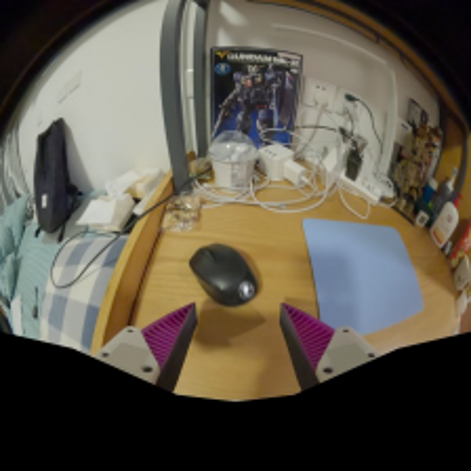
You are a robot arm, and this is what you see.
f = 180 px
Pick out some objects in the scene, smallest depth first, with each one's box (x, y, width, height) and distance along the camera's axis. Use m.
1. black computer mouse: [189, 244, 68, 63], 0.207 m
2. blue mouse pad: [303, 219, 120, 115], 0.237 m
3. clear plastic bag: [162, 193, 40, 38], 0.303 m
4. white power adapter: [320, 147, 21, 44], 0.324 m
5. white cable: [196, 181, 122, 25], 0.330 m
6. white power strip: [339, 170, 44, 34], 0.342 m
7. white power adapter: [259, 145, 35, 36], 0.351 m
8. white power adapter: [284, 160, 23, 27], 0.355 m

